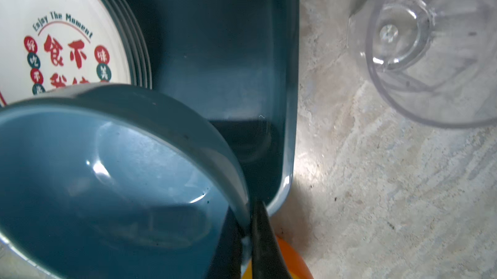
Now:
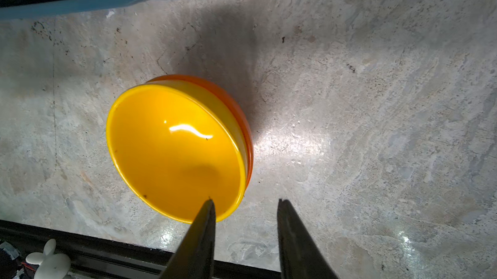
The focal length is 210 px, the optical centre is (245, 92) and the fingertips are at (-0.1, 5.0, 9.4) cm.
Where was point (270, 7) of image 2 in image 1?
[325, 175]
